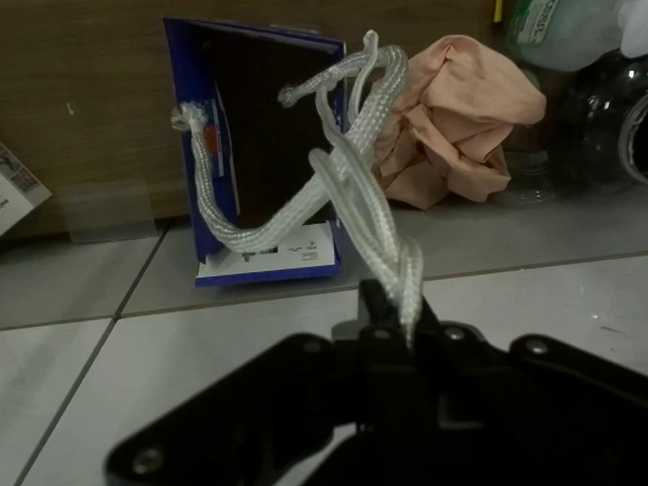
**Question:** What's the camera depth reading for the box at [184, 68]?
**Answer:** 18.4 inches

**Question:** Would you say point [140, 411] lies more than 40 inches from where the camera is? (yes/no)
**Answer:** No

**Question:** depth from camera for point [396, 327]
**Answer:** 5.4 inches

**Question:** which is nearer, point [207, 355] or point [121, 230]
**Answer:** Point [207, 355]

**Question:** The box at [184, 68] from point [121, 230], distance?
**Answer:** 14.5 inches

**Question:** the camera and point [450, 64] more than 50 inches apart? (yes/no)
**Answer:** No

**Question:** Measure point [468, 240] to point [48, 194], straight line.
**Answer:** 23.4 inches

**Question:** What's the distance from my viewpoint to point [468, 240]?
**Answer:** 24.7 inches

